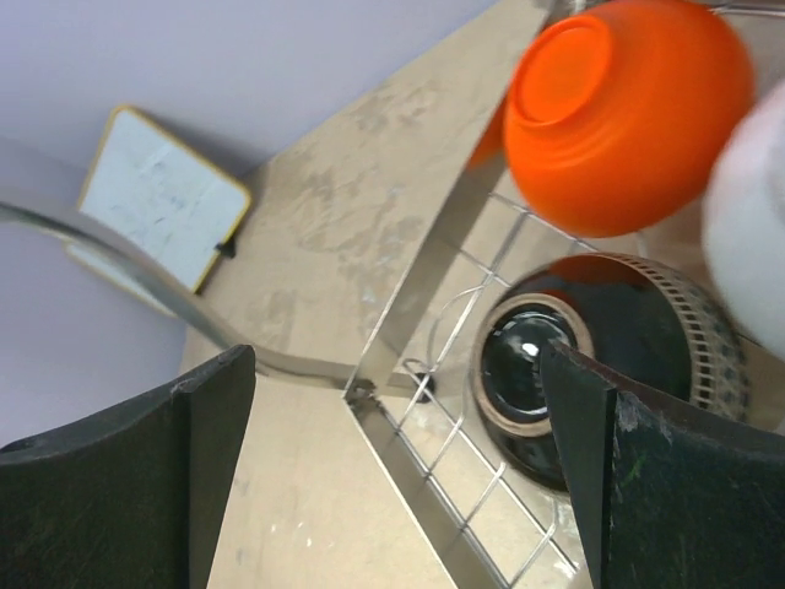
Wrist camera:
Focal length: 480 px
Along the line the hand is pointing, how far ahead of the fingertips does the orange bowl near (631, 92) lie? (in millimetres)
The orange bowl near (631, 92) is 96 millimetres ahead.
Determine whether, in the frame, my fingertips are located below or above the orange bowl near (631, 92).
The fingertips appear below the orange bowl near (631, 92) in the frame.
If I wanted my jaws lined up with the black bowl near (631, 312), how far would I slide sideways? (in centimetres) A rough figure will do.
Just about 8 centimetres to the right.
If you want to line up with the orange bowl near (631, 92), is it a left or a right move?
Pretty sure it's right.
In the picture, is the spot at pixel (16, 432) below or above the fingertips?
In the picture, the spot at pixel (16, 432) is below the fingertips.
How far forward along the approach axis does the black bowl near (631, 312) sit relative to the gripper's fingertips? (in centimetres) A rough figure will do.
2 centimetres forward.
